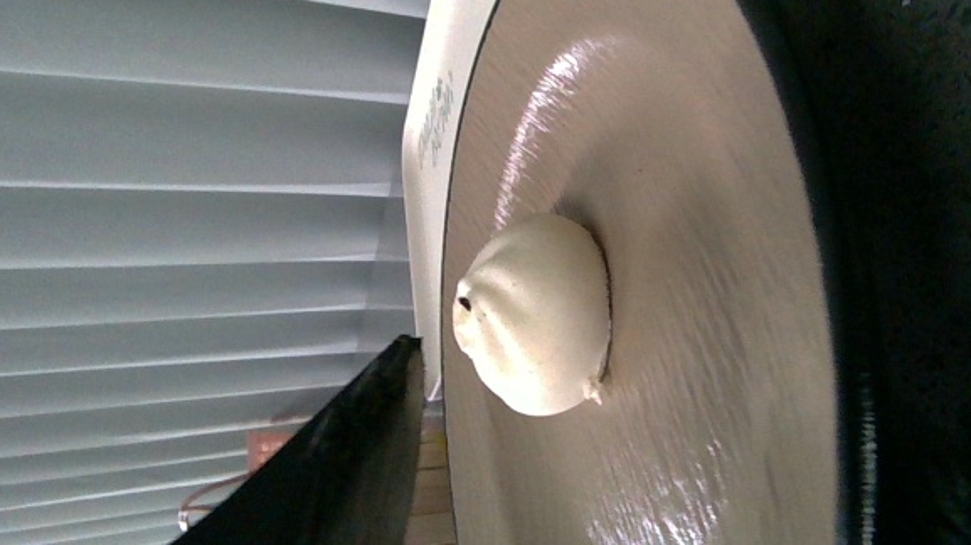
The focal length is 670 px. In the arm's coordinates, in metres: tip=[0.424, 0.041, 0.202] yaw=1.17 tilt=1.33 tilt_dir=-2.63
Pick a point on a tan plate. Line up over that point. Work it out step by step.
Tan plate: at (626, 108)
Spot straight below the gripper: (911, 348)
Error right in the picture ≈ -0.051 m
Error up in the picture ≈ 0.053 m
Picture right, in the arm's axes = (cos(yaw), sin(yaw)) = (cos(1.17), sin(1.17)) = (0.390, 0.921)
Picture up, in the arm's axes = (-sin(yaw), cos(yaw)) = (-0.921, 0.390)
Move = error right * picture right + error up * picture up = -0.051 * (0.390, 0.921) + 0.053 * (-0.921, 0.390) = (-0.069, -0.026) m
Goal = tip + move = (0.424, 0.041) + (-0.069, -0.026) = (0.355, 0.015) m
Length of the move = sqrt((-0.069)^2 + (-0.026)^2) = 0.074 m
Lined up already (within 0.02 m)? 0.074 >= 0.02, so no
